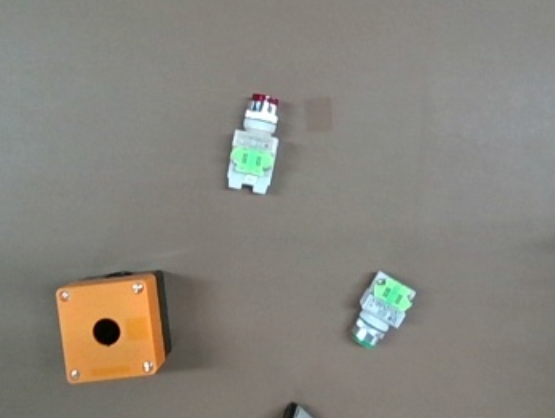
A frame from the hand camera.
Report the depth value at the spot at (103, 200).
Roughly 22.1 inches from the viewpoint.
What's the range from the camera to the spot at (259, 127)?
It's 20.8 inches away.
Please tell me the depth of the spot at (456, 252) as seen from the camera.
The camera is 21.8 inches from the spot at (456, 252).
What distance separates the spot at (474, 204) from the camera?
21.7 inches.
